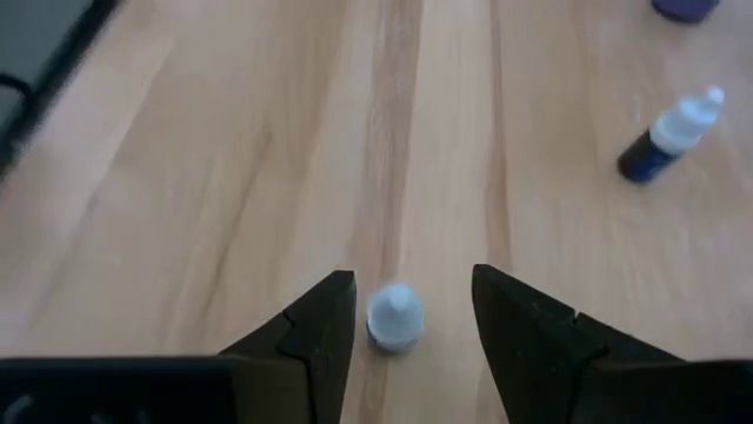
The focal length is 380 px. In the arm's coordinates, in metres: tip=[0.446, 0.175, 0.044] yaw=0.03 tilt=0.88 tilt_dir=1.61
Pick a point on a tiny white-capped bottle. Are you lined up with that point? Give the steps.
Tiny white-capped bottle: pixel (394, 317)
Where the gripper would land, going straight down: (413, 285)
Offset right in the picture ≈ -0.006 m
Offset up in the picture ≈ -0.009 m
Picture right, in the arm's axes = (cos(yaw), sin(yaw)) = (cos(0.03), sin(0.03)) = (1.000, 0.030)
Picture up, in the arm's axes = (-sin(yaw), cos(yaw)) = (-0.030, 1.000)
Move = offset right × picture right + offset up × picture up = -0.006 × (1.000, 0.030) + (-0.009) × (-0.030, 1.000) = (-0.006, -0.009) m
New position = tip + move = (0.446, 0.175) + (-0.006, -0.009) = (0.440, 0.166) m
Distance to move = √((-0.006)² + (-0.009)²) = 0.011 m
Lined up (within 0.02 m)? 0.011 < 0.02, so yes
